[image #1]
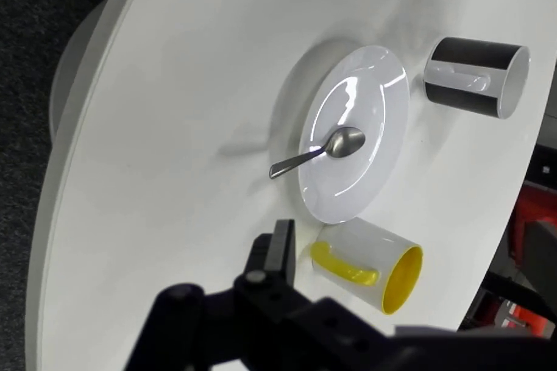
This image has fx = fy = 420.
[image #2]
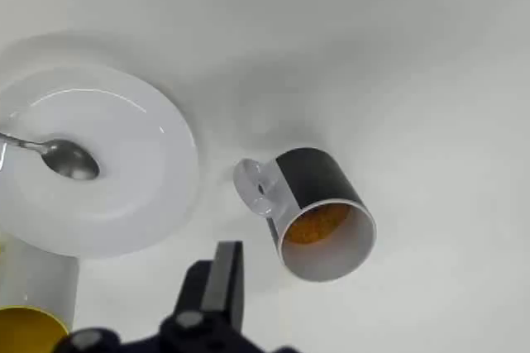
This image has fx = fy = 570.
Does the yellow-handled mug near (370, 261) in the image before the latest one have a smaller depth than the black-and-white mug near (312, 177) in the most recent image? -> Yes
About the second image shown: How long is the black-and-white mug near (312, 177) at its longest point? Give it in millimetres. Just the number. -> 128
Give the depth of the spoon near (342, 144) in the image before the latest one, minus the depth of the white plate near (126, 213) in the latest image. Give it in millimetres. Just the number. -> -116
